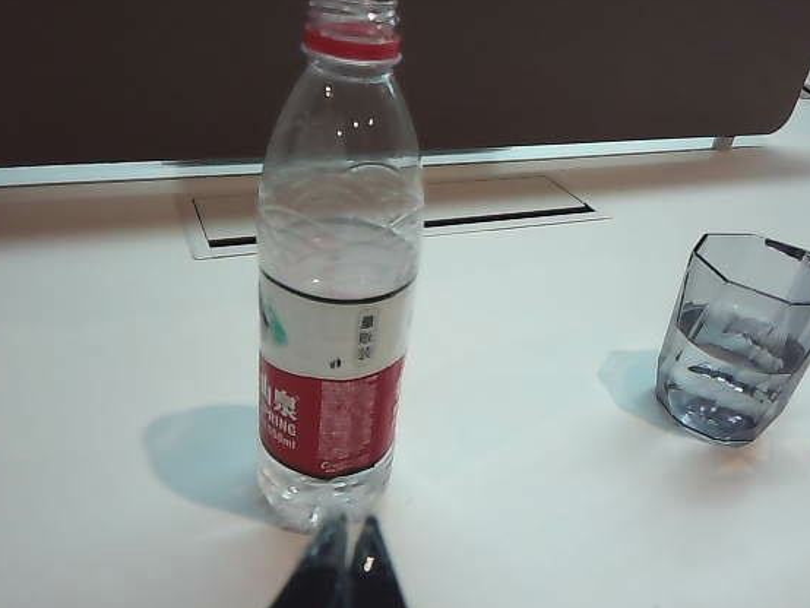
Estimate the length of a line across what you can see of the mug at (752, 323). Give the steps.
Actual size ≈ 12.3 cm
Edges: (716, 440), (778, 241)
Apparent size = √((778 - 716)² + (440 - 241)²) = 208 px
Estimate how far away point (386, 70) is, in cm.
22.3
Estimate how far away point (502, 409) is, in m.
0.394
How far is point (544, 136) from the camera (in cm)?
76.0
